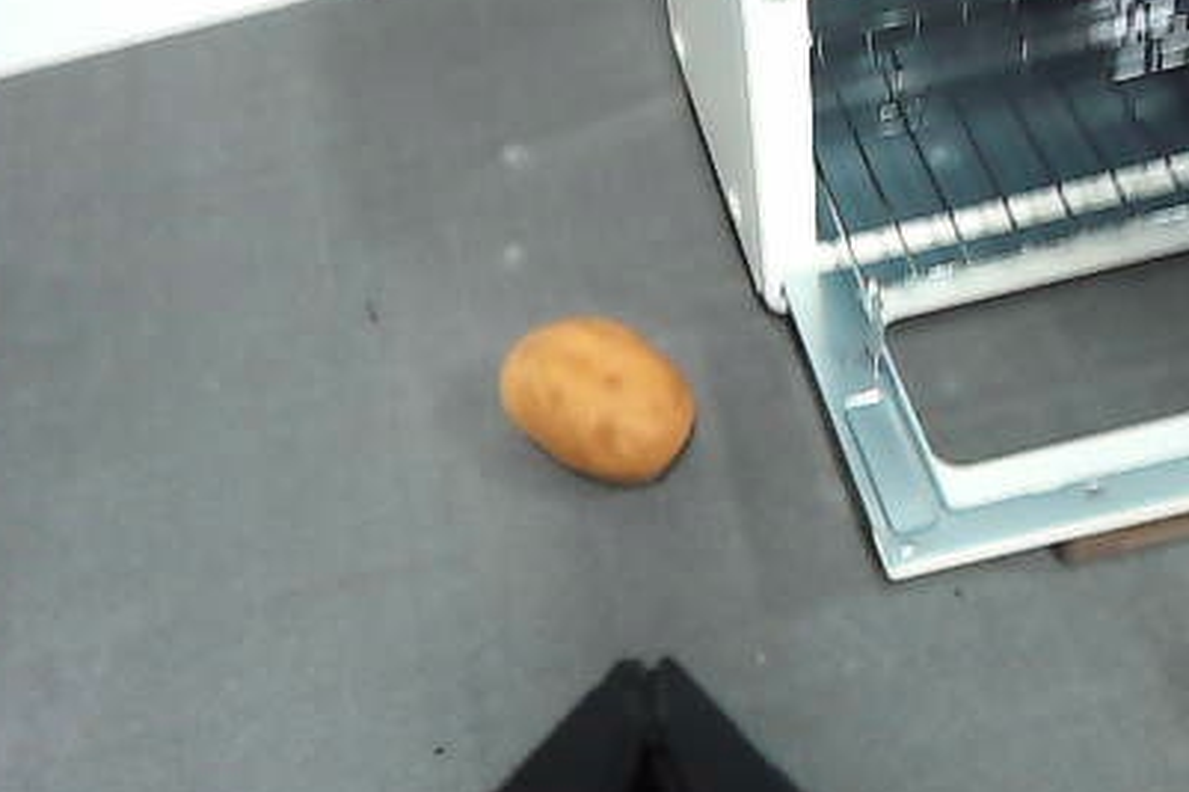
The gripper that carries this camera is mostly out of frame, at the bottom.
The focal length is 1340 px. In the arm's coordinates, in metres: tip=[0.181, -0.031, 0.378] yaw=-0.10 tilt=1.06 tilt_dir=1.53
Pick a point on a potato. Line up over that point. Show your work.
Potato: pixel (597, 396)
Where the gripper would land: below the picture
Error right in the picture ≈ -0.057 m
Error up in the picture ≈ 0.316 m
Picture right, in the arm's axes = (cos(yaw), sin(yaw)) = (cos(-0.10), sin(-0.10)) = (0.995, -0.100)
Picture up, in the arm's axes = (-sin(yaw), cos(yaw)) = (0.100, 0.995)
Move = error right × picture right + error up × picture up = -0.057 × (0.995, -0.100) + 0.316 × (0.100, 0.995) = (-0.025, 0.320) m
Target = tip + move = (0.181, -0.031) + (-0.025, 0.320) = (0.156, 0.289) m
Length of the move = √((-0.025)² + 0.320²) = 0.321 m
Lined up already (within 0.02 m)? 0.321 ≥ 0.02, so no
